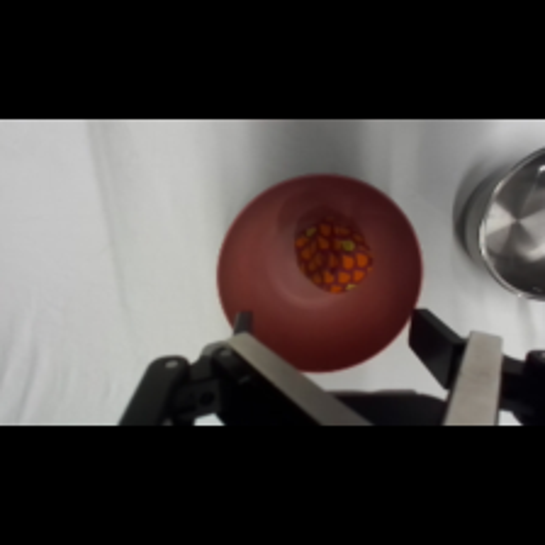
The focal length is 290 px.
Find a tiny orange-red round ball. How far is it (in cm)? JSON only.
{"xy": [334, 254], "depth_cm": 29.5}
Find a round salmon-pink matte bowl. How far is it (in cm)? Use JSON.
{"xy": [261, 285], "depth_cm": 30.5}
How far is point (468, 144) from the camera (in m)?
0.276
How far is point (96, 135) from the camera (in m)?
0.284
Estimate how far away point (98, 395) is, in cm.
35.0
